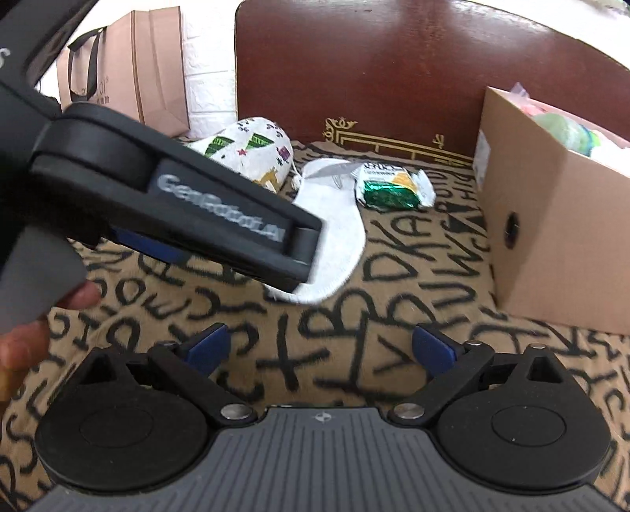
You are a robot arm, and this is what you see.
How much further from the lens than the insole at pixel column 335, row 252 is the paper bag at pixel column 126, row 79 in millimetres? A rough figure will do. Digits only.
116

What's the distance to the packet at pixel column 394, row 189 from the camera position in millimetres? A rough figure will do. Digits only.
245

Measure the straight-line distance from the paper bag at pixel column 126, row 79 to the packet at pixel column 394, row 189. Report lengths in millimetres. A rough figure will do. Digits only.
437

From pixel column 358, row 257, how far is pixel column 513, row 304 in millimetres? A rough figure will do. Digits only.
112

Estimate the distance from the camera to pixel column 378, row 365. Report lengths in millimetres. A rough figure will do. Digits only.
138

Quick one: depth of pixel column 358, row 172 in millimetres? A rough figure will do. Digits only.
265

What's the straight distance from pixel column 344, row 311 over to the insole at pixel column 335, row 252 in millimetres? A rough figure will do. Digits only.
51

Can you tell me whether pixel column 513, row 304 or pixel column 358, row 257 is closer to the camera?
pixel column 513, row 304

